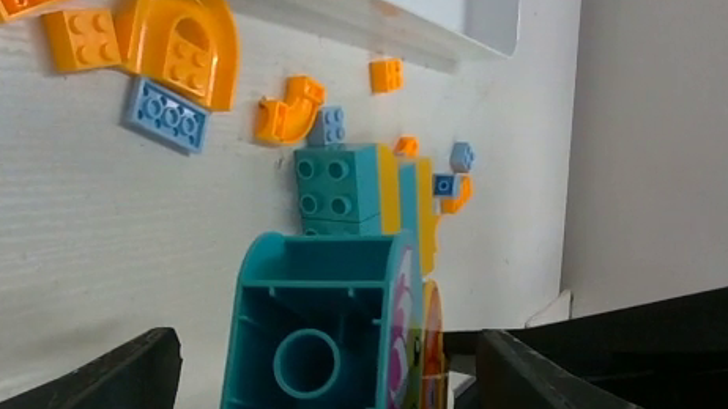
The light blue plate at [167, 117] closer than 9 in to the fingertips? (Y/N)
Y
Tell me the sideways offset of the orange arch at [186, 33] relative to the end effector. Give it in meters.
left 0.053 m
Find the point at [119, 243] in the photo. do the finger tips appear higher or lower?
lower
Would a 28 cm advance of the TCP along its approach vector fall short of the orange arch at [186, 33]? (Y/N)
N
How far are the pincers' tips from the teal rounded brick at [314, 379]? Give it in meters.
0.021 m
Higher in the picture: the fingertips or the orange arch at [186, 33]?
the orange arch at [186, 33]
